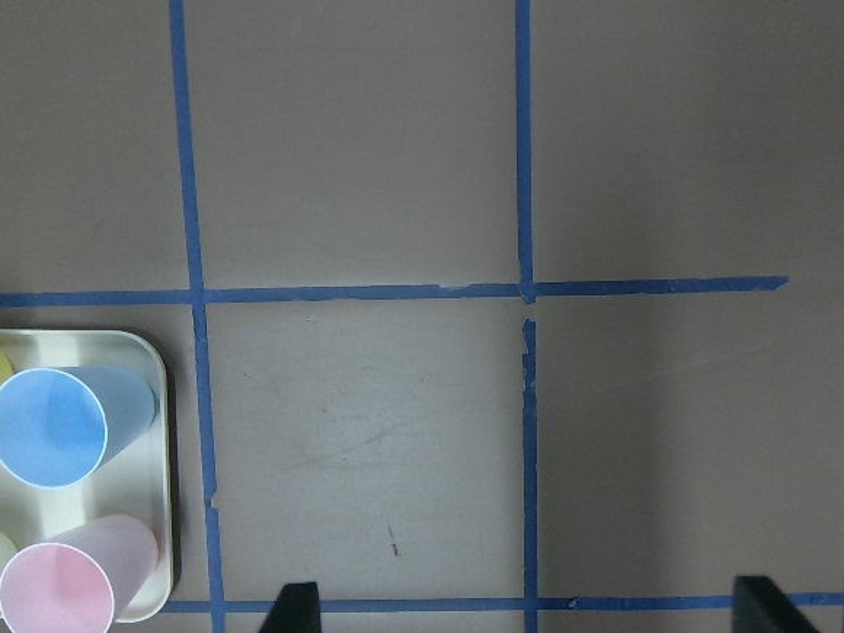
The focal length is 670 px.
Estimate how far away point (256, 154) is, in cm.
47.8
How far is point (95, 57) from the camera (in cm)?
47.2
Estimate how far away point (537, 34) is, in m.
0.464
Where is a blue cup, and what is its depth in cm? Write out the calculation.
Position in the image: (69, 418)
Endpoints: (77, 367), (77, 480)
Apparent size = 480 - 367 = 113 px
Actual size ~ 7.5 cm
Distance from the camera = focal length * actual size / apparent size = 670 * 7.5 / 113 = 44.5 cm
